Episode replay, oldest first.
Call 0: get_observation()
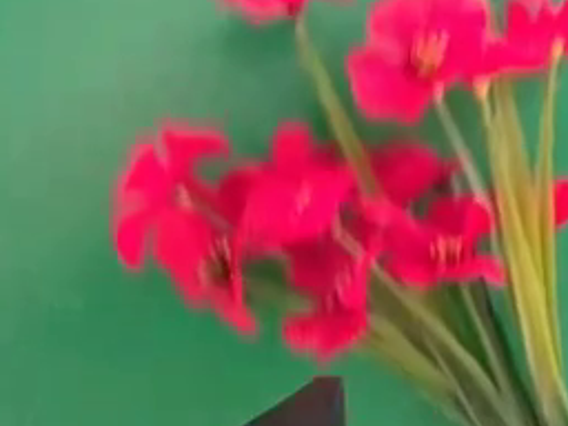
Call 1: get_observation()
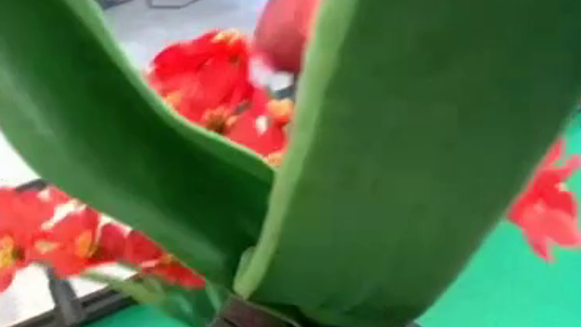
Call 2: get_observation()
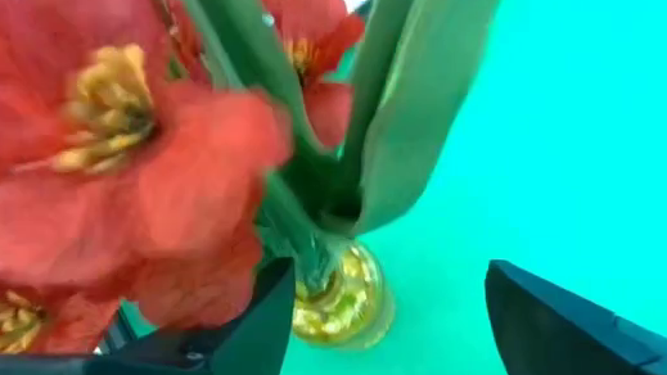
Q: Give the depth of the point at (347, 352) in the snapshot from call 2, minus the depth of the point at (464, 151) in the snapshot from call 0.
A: 4.0 in
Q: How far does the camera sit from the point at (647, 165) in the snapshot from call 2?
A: 11.6 in
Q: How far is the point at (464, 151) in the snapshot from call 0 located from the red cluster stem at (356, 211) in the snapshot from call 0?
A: 1.4 in
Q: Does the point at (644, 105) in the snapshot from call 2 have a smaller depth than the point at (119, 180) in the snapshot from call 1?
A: No
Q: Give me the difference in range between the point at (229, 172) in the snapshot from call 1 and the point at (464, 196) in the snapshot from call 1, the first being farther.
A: 0.8 in
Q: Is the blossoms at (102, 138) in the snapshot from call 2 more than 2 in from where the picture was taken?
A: Yes
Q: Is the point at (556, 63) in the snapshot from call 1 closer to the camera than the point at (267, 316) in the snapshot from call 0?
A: Yes
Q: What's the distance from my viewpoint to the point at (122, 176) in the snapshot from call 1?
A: 3.1 in
